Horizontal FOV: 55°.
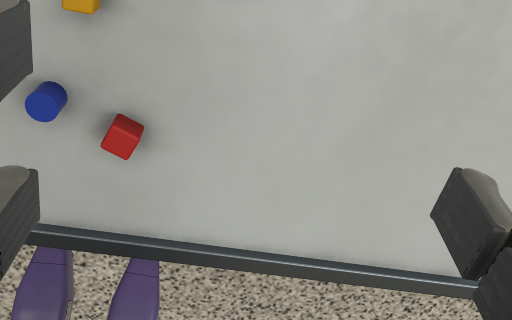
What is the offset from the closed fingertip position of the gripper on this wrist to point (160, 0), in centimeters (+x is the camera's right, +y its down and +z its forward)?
(-9.9, -16.8, 36.6)

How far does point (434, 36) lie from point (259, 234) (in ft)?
1.102

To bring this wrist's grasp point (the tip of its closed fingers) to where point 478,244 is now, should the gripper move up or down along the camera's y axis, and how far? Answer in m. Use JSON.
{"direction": "down", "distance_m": 0.024}

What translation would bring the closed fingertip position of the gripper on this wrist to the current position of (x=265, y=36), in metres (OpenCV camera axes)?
(0.013, -0.136, 0.388)

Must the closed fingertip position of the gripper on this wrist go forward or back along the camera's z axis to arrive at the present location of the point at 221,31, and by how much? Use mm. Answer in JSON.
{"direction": "forward", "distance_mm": 384}

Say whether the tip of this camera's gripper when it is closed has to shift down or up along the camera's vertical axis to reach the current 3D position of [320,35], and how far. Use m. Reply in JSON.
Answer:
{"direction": "up", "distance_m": 0.137}

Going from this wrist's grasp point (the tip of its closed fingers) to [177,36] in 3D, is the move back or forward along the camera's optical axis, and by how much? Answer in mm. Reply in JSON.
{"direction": "forward", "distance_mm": 385}

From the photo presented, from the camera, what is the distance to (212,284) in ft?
6.111

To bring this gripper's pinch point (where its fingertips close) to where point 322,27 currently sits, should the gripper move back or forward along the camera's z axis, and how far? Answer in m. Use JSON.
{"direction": "forward", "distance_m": 0.385}

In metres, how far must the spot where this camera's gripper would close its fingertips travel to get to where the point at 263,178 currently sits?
0.480

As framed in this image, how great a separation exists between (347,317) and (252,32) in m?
1.668

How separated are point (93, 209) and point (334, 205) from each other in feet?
1.051

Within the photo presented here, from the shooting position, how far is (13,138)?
595 millimetres

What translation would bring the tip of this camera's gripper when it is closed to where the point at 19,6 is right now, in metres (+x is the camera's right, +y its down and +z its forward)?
(-0.056, -0.037, -0.033)

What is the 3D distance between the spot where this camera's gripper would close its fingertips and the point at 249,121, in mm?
441

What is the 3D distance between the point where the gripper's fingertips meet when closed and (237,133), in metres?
0.448

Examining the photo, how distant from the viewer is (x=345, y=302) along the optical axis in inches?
75.95

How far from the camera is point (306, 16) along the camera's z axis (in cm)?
53.2

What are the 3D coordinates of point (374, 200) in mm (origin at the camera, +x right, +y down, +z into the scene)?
(158, 54, 655)

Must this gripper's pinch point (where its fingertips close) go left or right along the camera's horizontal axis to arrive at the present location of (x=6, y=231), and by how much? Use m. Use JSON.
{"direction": "left", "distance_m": 0.067}
